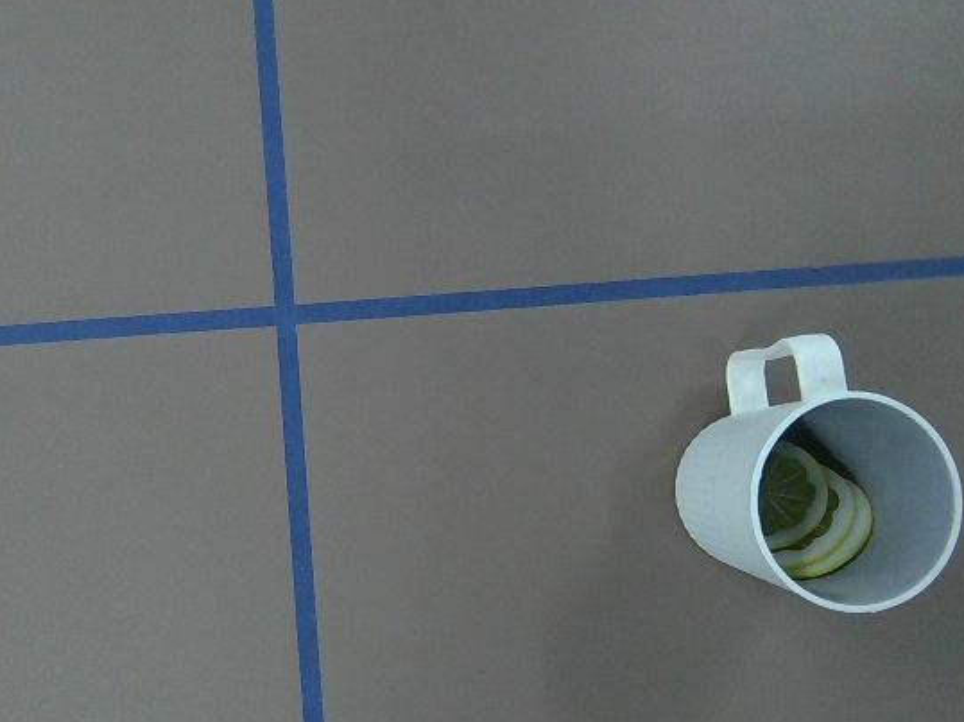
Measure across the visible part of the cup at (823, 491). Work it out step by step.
True size ≈ 8.4 cm
Opposite edges: (778, 587), (870, 393)
Size in pixels = √((870 - 778)² + (587 - 393)²) = 215 px
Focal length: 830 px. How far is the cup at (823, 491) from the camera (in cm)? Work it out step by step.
Distance from the camera = focal length · true size / size in pixels = 830 · 8.4 / 215 = 32.4 cm
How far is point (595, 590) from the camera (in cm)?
40.6
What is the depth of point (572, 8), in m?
0.423
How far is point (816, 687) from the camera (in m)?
0.405
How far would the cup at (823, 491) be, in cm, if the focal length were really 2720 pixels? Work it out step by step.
Distance from the camera = focal length · true size / size in pixels = 2720 · 8.4 / 215 = 106.3 cm
